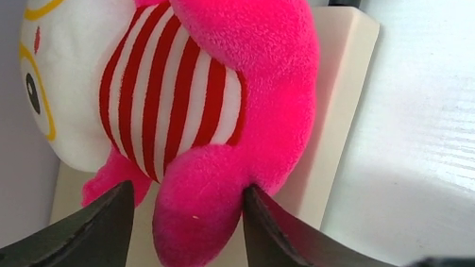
**Along the gripper's axis, how far is the striped doll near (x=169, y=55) ahead of the jaws?**
Something like 1.2 inches.

**Measure the sideways offset of the striped doll from the jaws.**
0.3 inches to the left, approximately.

